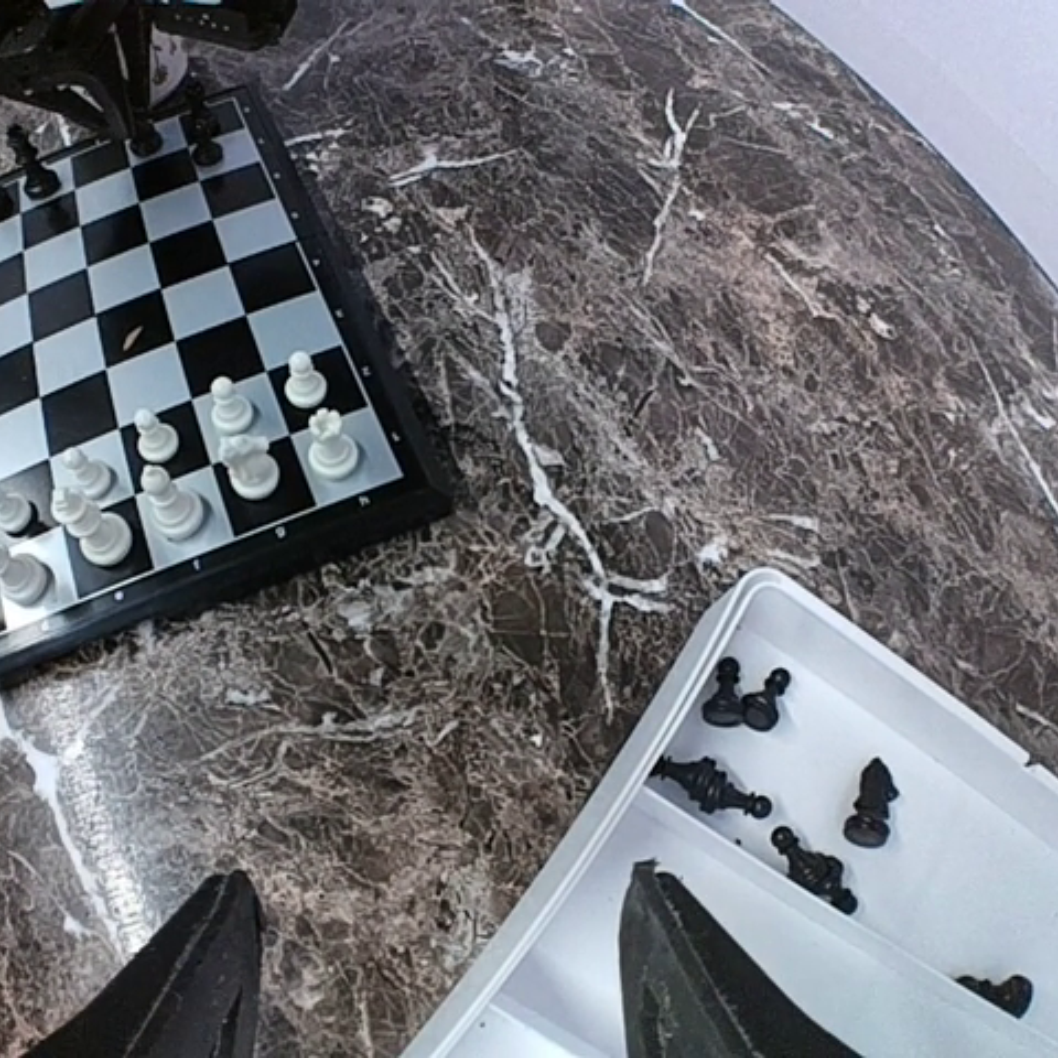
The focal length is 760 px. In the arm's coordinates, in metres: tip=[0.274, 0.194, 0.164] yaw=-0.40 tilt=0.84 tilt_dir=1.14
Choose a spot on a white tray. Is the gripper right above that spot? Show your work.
White tray: pixel (999, 880)
Going straight down, the gripper lands at: (426, 865)
Gap right in the image ≈ 0.228 m
Gap up in the image ≈ -0.033 m
Image right, in the arm's axes = (cos(yaw), sin(yaw)) = (cos(-0.40), sin(-0.40)) = (0.921, -0.389)
Image up, in the arm's axes = (-sin(yaw), cos(yaw)) = (0.389, 0.921)
Move = gap right × image right + gap up × image up = 0.228 × (0.921, -0.389) + (-0.033) × (0.389, 0.921) = (0.197, -0.119) m
New position = tip + move = (0.274, 0.194) + (0.197, -0.119) = (0.471, 0.075) m
Distance to move = √(0.197² + (-0.119)²) = 0.230 m
Lined up (within 0.02 m)? 0.230 ≥ 0.02, so no
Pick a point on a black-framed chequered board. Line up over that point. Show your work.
Black-framed chequered board: pixel (14, 342)
Going straight down, the gripper lands at: (426, 865)
Gap right in the image ≈ -0.185 m
Gap up in the image ≈ 0.205 m
Image right, in the arm's axes = (cos(yaw), sin(yaw)) = (cos(-0.40), sin(-0.40)) = (0.921, -0.389)
Image up, in the arm's axes = (-sin(yaw), cos(yaw)) = (0.389, 0.921)
Move = gap right × image right + gap up × image up = -0.185 × (0.921, -0.389) + 0.205 × (0.389, 0.921) = (-0.091, 0.261) m
New position = tip + move = (0.274, 0.194) + (-0.091, 0.261) = (0.183, 0.455) m
Distance to move = √((-0.091)² + 0.261²) = 0.276 m
Lined up before moving (within 0.02 m)? 0.276 ≥ 0.02, so no
